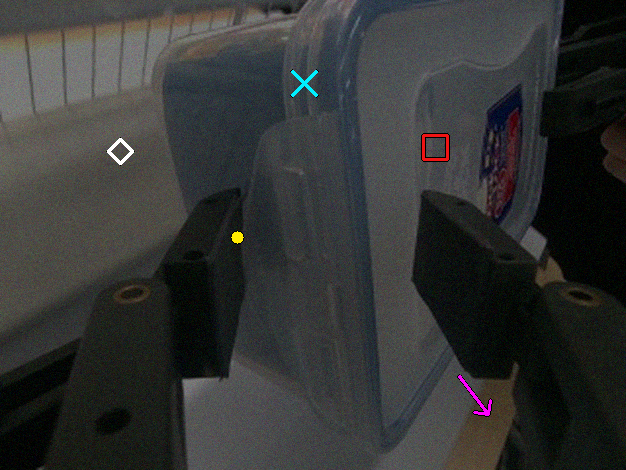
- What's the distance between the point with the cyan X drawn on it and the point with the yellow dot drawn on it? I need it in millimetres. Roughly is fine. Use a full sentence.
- The direct distance between the point with the cyan X drawn on it and the point with the yellow dot drawn on it works out to 40 millimeters.
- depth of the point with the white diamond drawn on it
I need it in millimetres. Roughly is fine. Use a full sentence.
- The point with the white diamond drawn on it sits 342 millimeters from the camera.
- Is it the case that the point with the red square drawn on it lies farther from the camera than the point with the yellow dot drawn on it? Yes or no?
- yes
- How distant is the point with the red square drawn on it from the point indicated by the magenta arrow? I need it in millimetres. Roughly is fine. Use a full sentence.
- The segment joining the point indicated by the magenta arrow and the point with the red square drawn on it has a length of 280 millimeters.
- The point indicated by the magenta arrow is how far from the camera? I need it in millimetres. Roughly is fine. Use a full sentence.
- The point indicated by the magenta arrow appears at a camera distance of 353 millimeters.
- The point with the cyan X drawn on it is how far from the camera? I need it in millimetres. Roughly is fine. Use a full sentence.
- The camera is separated from the point with the cyan X drawn on it by 98 millimeters.
